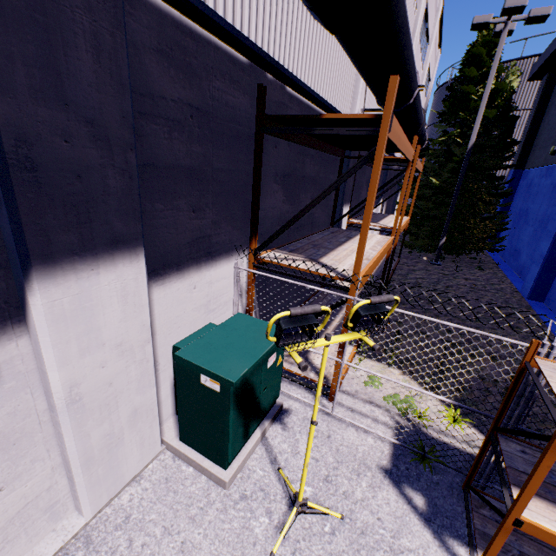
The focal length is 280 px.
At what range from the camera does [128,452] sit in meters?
3.21

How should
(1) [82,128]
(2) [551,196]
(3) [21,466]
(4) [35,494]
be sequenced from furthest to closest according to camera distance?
(2) [551,196], (4) [35,494], (3) [21,466], (1) [82,128]

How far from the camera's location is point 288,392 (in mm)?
4820

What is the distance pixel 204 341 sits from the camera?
3539 mm

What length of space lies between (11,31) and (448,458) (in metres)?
6.21

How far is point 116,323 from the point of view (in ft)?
8.80

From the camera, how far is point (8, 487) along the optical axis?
238cm

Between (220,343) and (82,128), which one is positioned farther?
(220,343)

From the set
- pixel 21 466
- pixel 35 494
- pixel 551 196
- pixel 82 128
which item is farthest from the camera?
pixel 551 196

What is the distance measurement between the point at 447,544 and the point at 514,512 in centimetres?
115

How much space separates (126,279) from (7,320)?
87 cm

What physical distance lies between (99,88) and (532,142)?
22.6 meters

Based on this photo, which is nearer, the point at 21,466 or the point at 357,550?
the point at 21,466

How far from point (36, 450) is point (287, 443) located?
2912 mm

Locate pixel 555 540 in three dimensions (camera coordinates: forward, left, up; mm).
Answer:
(2307, -2303, -2180)

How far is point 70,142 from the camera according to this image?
2.00m

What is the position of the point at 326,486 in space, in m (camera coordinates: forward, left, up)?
(3.52, -0.61, -2.65)

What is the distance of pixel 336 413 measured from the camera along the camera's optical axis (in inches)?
177

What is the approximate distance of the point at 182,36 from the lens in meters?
2.80

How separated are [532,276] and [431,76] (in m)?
23.7

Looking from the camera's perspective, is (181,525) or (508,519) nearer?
(508,519)

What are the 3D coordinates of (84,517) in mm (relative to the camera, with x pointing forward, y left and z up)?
(2951, 2052, -2541)

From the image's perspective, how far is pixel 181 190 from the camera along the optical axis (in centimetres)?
325
